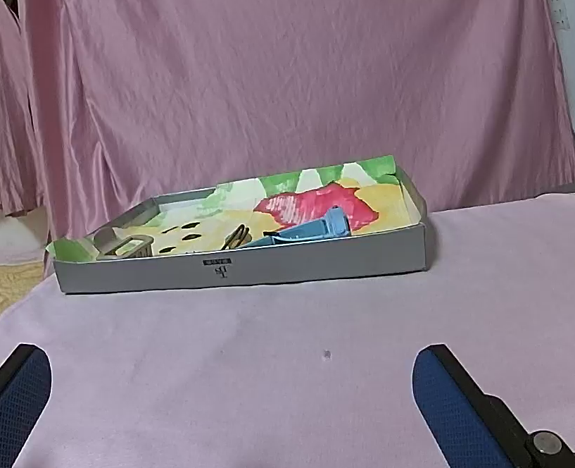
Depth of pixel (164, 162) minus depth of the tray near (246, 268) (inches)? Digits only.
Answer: 30.9
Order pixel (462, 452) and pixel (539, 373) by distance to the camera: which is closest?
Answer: pixel (462, 452)
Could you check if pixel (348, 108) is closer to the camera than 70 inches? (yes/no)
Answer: Yes.
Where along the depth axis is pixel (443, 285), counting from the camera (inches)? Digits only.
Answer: 11.8
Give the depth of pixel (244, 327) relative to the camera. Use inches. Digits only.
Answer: 11.4
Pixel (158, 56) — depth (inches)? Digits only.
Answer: 42.8
